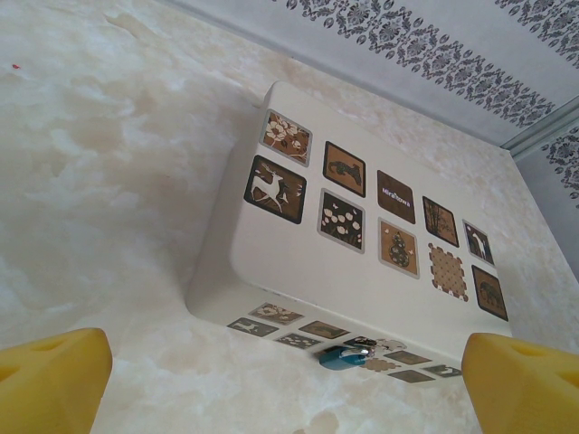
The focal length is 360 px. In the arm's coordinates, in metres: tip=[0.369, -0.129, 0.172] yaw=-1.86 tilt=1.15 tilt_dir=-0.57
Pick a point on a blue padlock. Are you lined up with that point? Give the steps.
Blue padlock: at (342, 356)
Spot straight below the gripper: (142, 411)
Error right in the image ≈ 0.120 m
Error up in the image ≈ 0.039 m
Image right, in the arm's axes = (cos(yaw), sin(yaw)) = (cos(-1.86), sin(-1.86)) = (-0.285, -0.958)
Image up, in the arm's axes = (-sin(yaw), cos(yaw)) = (0.958, -0.285)
Move = error right · image right + error up · image up = 0.120 · (-0.285, -0.958) + 0.039 · (0.958, -0.285) = (0.003, -0.126) m
New position = tip + move = (0.369, -0.129) + (0.003, -0.126) = (0.372, -0.255) m
Length of the move = √(0.003² + (-0.126)²) = 0.126 m
Lined up (within 0.02 m)? 0.126 ≥ 0.02, so no
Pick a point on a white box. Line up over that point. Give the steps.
White box: at (298, 262)
Spot straight below the gripper: (142, 411)
Error right in the image ≈ 0.051 m
Error up in the image ≈ 0.071 m
Image right, in the arm's axes = (cos(yaw), sin(yaw)) = (cos(-1.86), sin(-1.86)) = (-0.285, -0.958)
Image up, in the arm's axes = (-sin(yaw), cos(yaw)) = (0.958, -0.285)
Move = error right · image right + error up · image up = 0.051 · (-0.285, -0.958) + 0.071 · (0.958, -0.285) = (0.053, -0.069) m
New position = tip + move = (0.369, -0.129) + (0.053, -0.069) = (0.422, -0.198) m
Length of the move = √(0.053² + (-0.069)²) = 0.087 m
Already lined up (within 0.02 m)? 0.087 ≥ 0.02, so no
